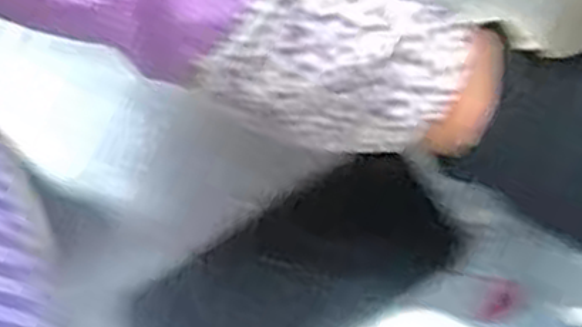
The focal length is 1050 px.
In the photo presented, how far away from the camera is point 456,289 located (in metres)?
0.52

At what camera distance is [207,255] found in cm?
54.2

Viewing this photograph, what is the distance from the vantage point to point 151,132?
0.56 meters

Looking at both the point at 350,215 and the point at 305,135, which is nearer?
the point at 305,135

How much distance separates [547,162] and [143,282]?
0.22 meters

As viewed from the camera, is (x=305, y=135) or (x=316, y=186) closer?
(x=305, y=135)

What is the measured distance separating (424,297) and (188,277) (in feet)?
0.40

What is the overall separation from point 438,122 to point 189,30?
0.342ft

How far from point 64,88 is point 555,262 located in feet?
0.90

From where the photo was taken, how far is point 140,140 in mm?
563

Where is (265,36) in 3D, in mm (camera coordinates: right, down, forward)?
(-10, -48, 399)

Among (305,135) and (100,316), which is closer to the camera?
(305,135)

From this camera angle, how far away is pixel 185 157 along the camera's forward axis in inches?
21.99

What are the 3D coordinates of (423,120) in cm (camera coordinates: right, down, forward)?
(5.3, -1.7, 41.6)

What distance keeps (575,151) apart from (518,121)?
2.7cm

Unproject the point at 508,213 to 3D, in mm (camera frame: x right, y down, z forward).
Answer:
(112, 26, 531)

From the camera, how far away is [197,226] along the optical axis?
54.8 cm

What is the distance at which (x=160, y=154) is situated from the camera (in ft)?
1.84

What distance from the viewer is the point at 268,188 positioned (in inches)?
21.60

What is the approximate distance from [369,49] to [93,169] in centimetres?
21.0

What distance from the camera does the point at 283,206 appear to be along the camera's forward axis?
0.55 m
